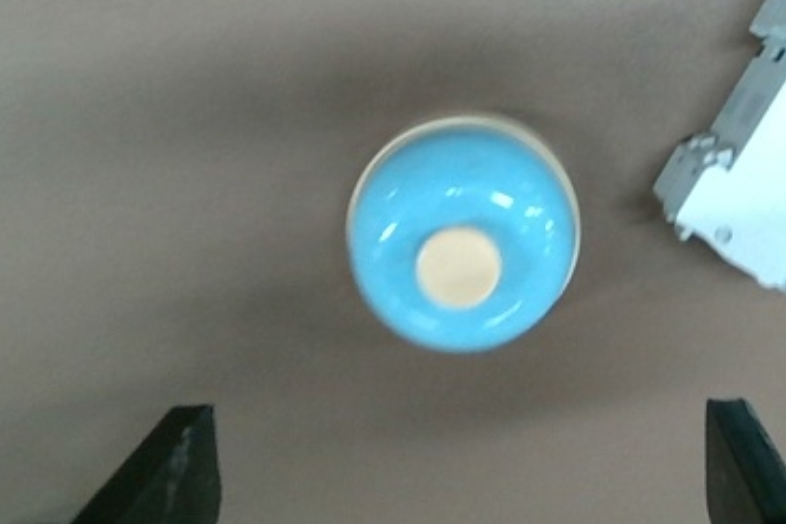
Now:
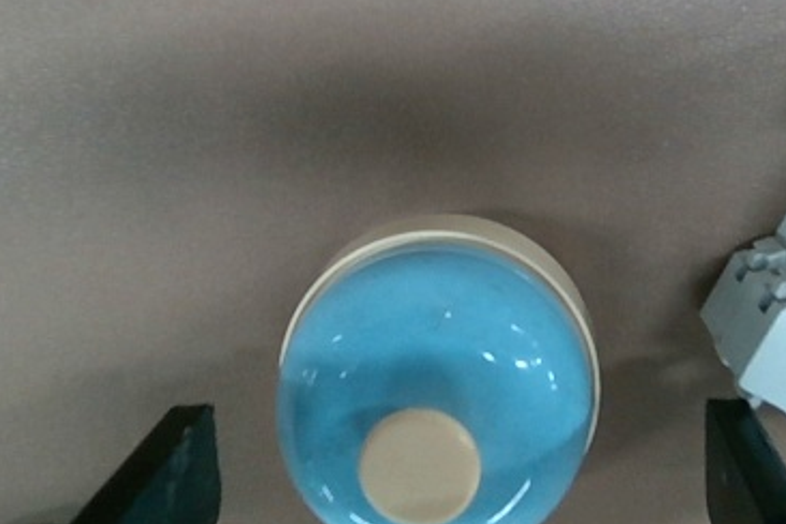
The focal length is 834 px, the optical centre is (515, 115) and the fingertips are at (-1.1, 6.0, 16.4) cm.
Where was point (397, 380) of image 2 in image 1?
[441, 210]
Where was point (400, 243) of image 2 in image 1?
[434, 128]
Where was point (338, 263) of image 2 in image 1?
[387, 145]
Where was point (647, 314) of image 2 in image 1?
[614, 187]
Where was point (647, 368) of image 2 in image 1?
[614, 226]
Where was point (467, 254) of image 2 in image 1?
[483, 132]
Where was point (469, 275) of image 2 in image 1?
[487, 145]
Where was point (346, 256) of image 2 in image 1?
[393, 141]
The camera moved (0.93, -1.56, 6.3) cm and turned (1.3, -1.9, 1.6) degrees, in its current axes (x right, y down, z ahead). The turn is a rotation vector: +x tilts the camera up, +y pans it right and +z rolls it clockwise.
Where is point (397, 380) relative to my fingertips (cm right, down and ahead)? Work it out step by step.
Match in image 1: (441, 210)
Lens distortion: small
Without the rotation = (441, 210) rotated by (-1.3, 1.9, -1.6) degrees = (472, 231)
Disparity in y = 231 - 380 = -149 px
Pixels from centre = 231 - 115 = 116 px
Depth = (focal length * move down - pixels from centre * move ahead) / disparity = (834 * (-1.56) - 116 * 6.3) / (-149) = (-1301.04 - 730.8) / (-149) = -2031.84 / (-149) = 13.6 cm
Right of the camera = (x - centre x) * depth / focal length = (397 - 515) * 13.6 / 834 = -1.9 cm
Down from the camera = (y - centre y) * depth / focal length = (380 - 115) * 13.6 / 834 = 4.3 cm
Offset = (right, down, depth) - fingertips = (-1.9, 4.3, 13.6) - (-1.1, 6.0, 16.4) = (-0.8, -1.7, -2.8) cm
Is that point where the fingertips would close? no
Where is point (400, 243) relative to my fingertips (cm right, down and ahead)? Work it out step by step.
Match in image 1: (434, 128)
Lens distortion: small
Without the rotation = (434, 128) rotated by (-1.3, 1.9, -1.6) degrees = (462, 149)
Disparity in y = 149 - 243 = -94 px
Pixels from centre = 149 - 115 = 34 px
Depth = (focal length * move down - pixels from centre * move ahead) / disparity = (834 * (-1.56) - 34 * 6.3) / (-94) = (-1301.04 - 214.2) / (-94) = -1515.24 / (-94) = 16.1 cm
Right of the camera = (x - centre x) * depth / focal length = (400 - 515) * 16.1 / 834 = -2.2 cm
Down from the camera = (y - centre y) * depth / focal length = (243 - 115) * 16.1 / 834 = 2.5 cm
Offset = (right, down, depth) - fingertips = (-2.2, 2.5, 16.1) - (-1.1, 6.0, 16.4) = (-1.1, -3.5, -0.3) cm
Is that point where the fingertips would close? no
